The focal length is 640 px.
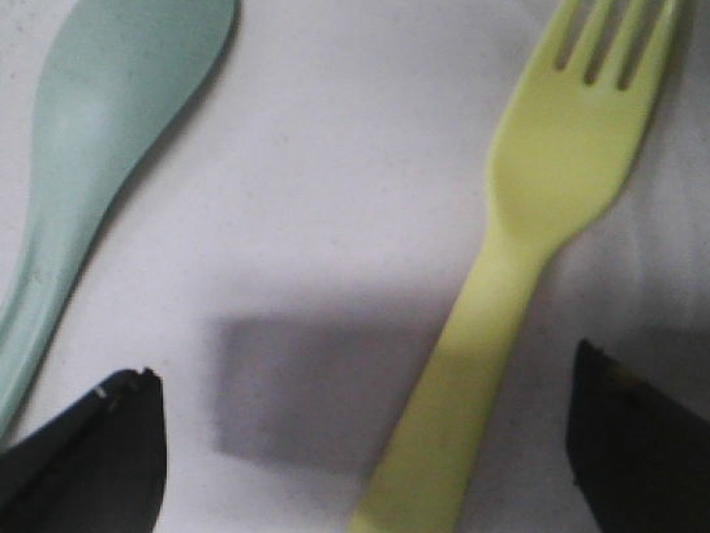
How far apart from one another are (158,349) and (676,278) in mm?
113

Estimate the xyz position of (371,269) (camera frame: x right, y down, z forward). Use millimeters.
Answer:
(4, 1, 141)

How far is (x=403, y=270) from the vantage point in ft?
0.457

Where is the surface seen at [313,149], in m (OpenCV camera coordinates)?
(-0.009, -0.026, 0.141)

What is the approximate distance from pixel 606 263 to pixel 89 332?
11.9 cm

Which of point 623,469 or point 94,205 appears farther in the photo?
point 94,205

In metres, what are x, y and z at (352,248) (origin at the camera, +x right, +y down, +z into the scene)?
(-0.001, -0.004, 0.141)

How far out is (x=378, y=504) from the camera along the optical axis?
13.4 centimetres

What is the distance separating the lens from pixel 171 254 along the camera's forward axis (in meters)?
0.150

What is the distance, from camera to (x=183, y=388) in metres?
0.152

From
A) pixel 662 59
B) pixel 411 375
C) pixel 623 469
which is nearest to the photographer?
pixel 623 469

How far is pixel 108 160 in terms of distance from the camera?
141mm

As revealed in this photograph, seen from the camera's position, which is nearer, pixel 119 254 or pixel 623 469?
pixel 623 469

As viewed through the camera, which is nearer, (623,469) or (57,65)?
(623,469)

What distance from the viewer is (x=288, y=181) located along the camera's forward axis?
0.143 metres

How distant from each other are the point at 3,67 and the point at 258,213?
73 mm

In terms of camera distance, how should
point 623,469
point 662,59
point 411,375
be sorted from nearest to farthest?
point 623,469
point 662,59
point 411,375

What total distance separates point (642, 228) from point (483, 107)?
4.0 centimetres

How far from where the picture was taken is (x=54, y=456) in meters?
0.085

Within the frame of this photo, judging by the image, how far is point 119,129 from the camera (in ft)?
0.454

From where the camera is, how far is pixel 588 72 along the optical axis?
0.124m

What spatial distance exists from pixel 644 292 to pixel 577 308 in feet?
0.042

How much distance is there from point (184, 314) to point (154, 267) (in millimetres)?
13
